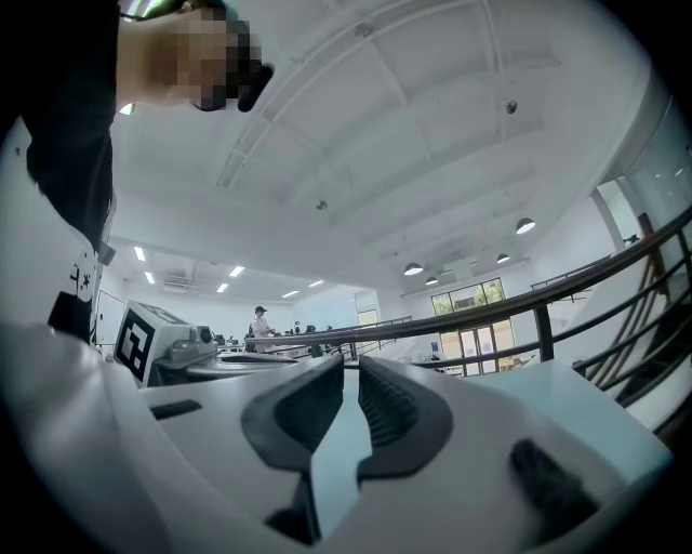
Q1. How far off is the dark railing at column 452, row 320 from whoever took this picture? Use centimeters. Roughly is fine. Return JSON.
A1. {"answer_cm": 68}

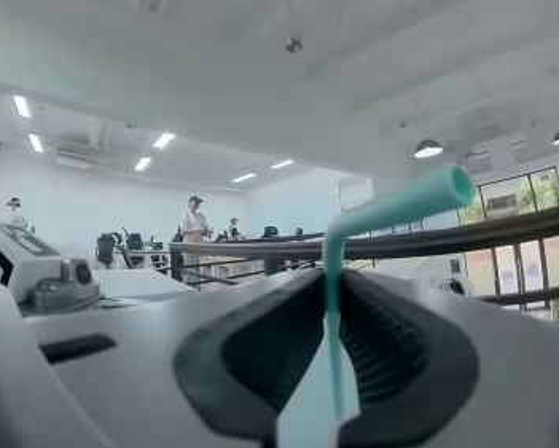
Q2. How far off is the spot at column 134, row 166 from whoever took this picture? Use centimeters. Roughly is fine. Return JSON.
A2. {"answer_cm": 639}

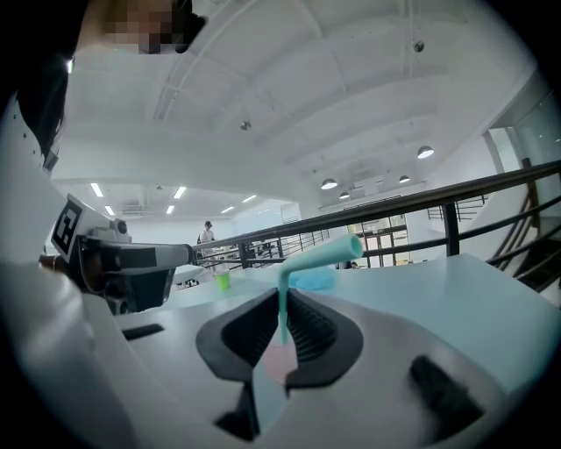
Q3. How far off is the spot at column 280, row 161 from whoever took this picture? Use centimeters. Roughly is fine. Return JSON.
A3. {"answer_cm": 483}

